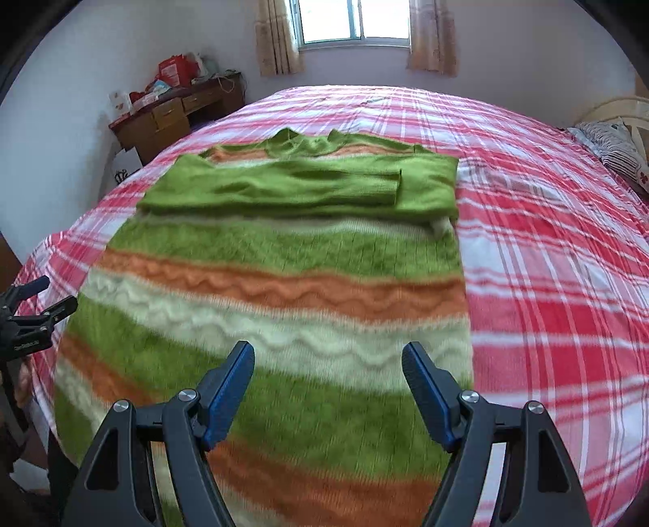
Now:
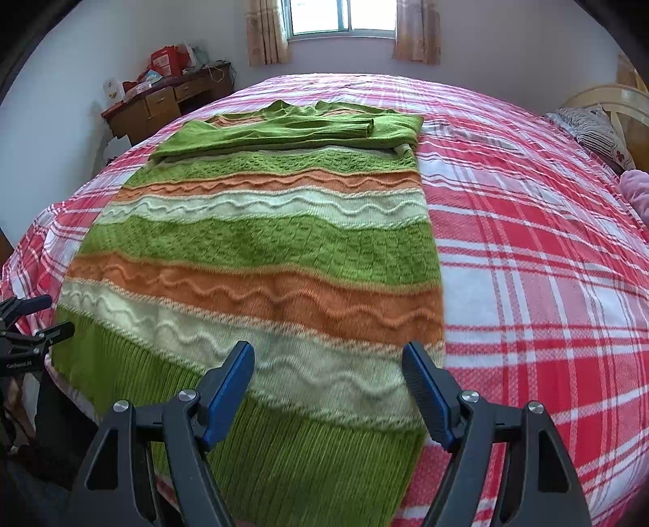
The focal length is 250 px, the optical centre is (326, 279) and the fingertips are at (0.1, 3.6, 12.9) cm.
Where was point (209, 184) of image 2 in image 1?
[195, 275]
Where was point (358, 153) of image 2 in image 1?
[385, 235]
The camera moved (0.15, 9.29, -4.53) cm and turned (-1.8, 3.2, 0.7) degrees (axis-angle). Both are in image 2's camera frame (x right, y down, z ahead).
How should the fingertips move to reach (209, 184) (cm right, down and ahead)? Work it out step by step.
In image 1: (195, 275)
Lens distortion: too large to triangulate
Depth by eye ~ 23.0 cm
Right of the camera ~ -12.4 cm
Down from the camera ~ -10.0 cm
From the fingertips = (right, down, depth) - fingertips = (-12.4, -10.0, 23.0) - (0.1, 3.6, 12.9) = (-12.5, -13.6, 10.1) cm
Between the fingers? no
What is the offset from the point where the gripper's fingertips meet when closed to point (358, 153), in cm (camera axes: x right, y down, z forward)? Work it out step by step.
In image 1: (385, 235)
Lens distortion: too large to triangulate
Depth by eye ~ 24.1 cm
Right of the camera ~ 3.4 cm
Down from the camera ~ -13.5 cm
From the fingertips = (right, down, depth) - fingertips = (3.4, -13.5, 24.1) - (0.1, 3.6, 12.9) = (3.3, -17.1, 11.2) cm
Between the fingers? no
